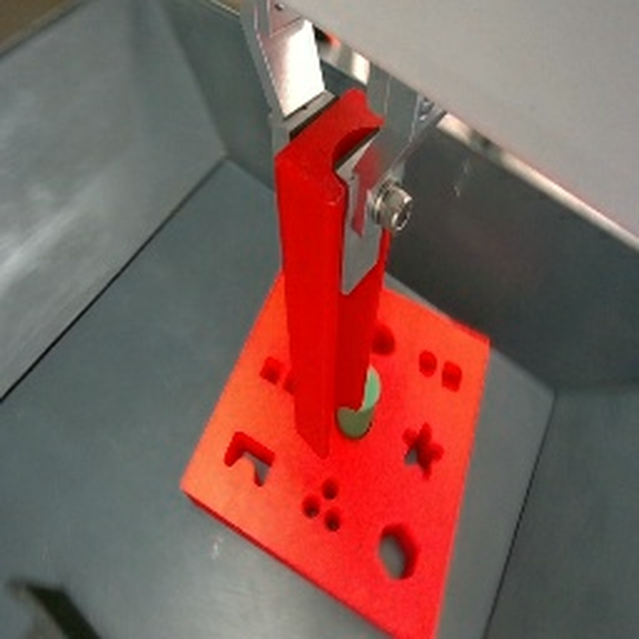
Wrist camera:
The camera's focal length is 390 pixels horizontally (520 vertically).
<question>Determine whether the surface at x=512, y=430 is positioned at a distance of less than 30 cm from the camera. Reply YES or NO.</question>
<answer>NO.</answer>
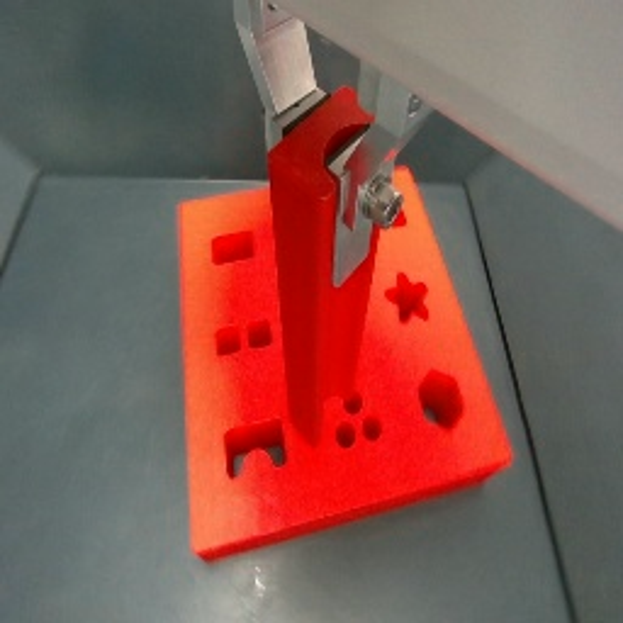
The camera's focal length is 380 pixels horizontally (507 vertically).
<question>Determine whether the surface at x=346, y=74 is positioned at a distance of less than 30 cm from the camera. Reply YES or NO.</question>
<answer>NO.</answer>
